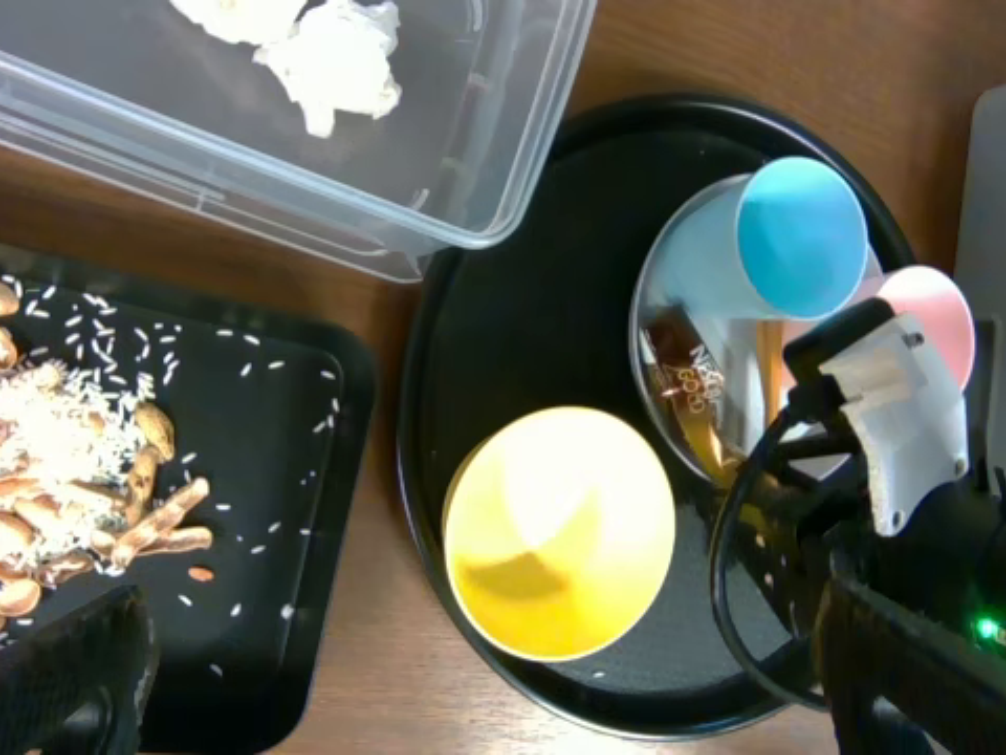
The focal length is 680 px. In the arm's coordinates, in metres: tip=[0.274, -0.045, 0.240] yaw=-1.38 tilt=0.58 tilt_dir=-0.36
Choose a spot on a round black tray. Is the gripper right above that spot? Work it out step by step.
Round black tray: pixel (518, 342)
Going straight down, the gripper lands at: (319, 458)
Gap right in the image ≈ 0.102 m
Gap up in the image ≈ 0.060 m
Image right, in the arm's axes = (cos(yaw), sin(yaw)) = (cos(-1.38), sin(-1.38)) = (0.190, -0.982)
Image up, in the arm's axes = (-sin(yaw), cos(yaw)) = (0.982, 0.190)
Move = gap right × image right + gap up × image up = 0.102 × (0.190, -0.982) + 0.060 × (0.982, 0.190) = (0.078, -0.089) m
Target = tip + move = (0.274, -0.045) + (0.078, -0.089) = (0.352, -0.134) m
Distance to move = √(0.078² + (-0.089)²) = 0.118 m
Lined up (within 0.02 m)? 0.118 ≥ 0.02, so no
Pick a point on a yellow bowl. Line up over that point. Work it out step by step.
Yellow bowl: pixel (560, 502)
Going straight down, the gripper lands at: (319, 458)
Gap right in the image ≈ 0.127 m
Gap up in the image ≈ -0.026 m
Image right, in the arm's axes = (cos(yaw), sin(yaw)) = (cos(-1.38), sin(-1.38)) = (0.190, -0.982)
Image up, in the arm's axes = (-sin(yaw), cos(yaw)) = (0.982, 0.190)
Move = gap right × image right + gap up × image up = 0.127 × (0.190, -0.982) + (-0.026) × (0.982, 0.190) = (-0.001, -0.130) m
Target = tip + move = (0.274, -0.045) + (-0.001, -0.130) = (0.273, -0.175) m
Distance to move = √((-0.001)² + (-0.130)²) = 0.130 m
Lined up before the move (within 0.02 m)? 0.130 ≥ 0.02, so no
